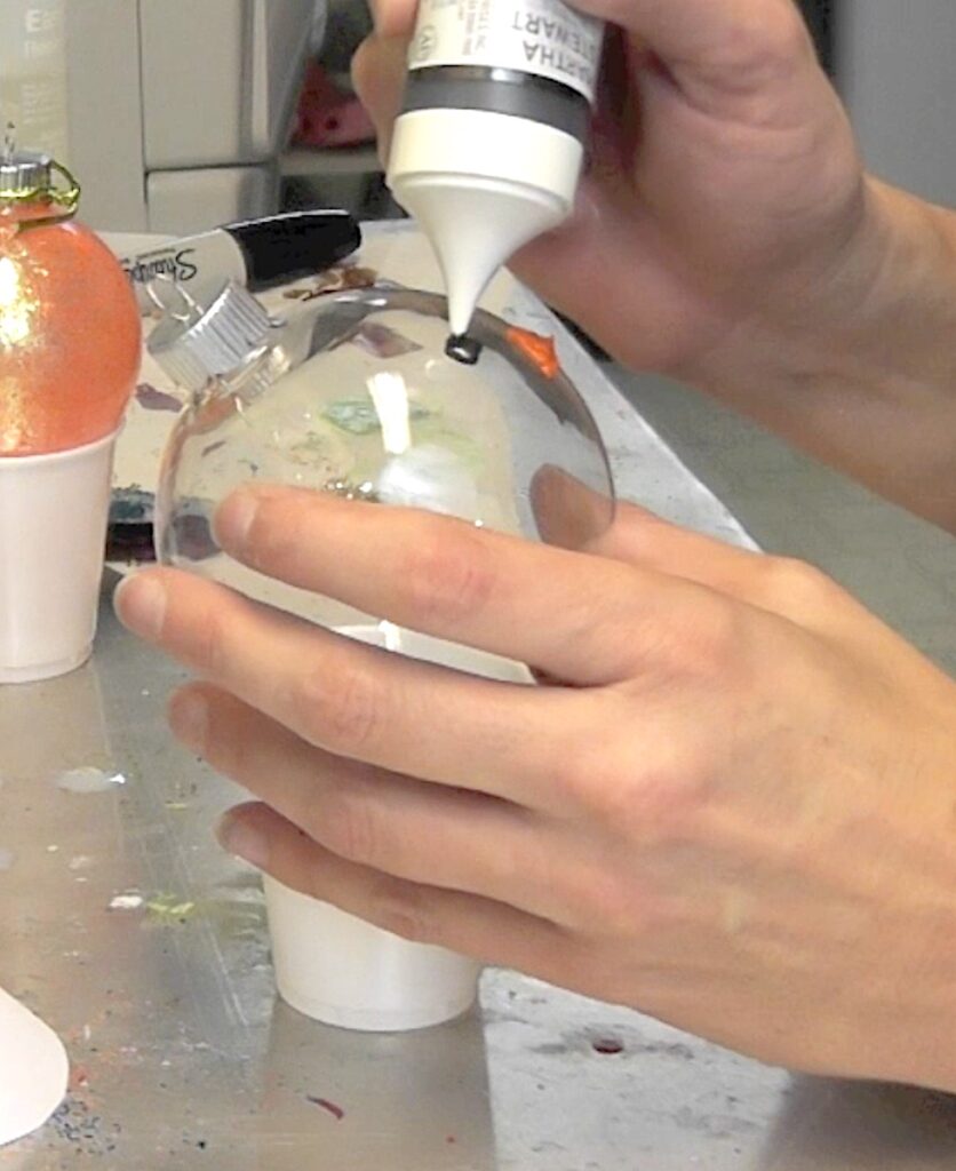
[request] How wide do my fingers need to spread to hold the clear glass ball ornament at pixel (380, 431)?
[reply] 7.9cm
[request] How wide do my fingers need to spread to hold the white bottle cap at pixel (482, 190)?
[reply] 3.7cm
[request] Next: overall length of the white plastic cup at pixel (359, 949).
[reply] 7.1cm
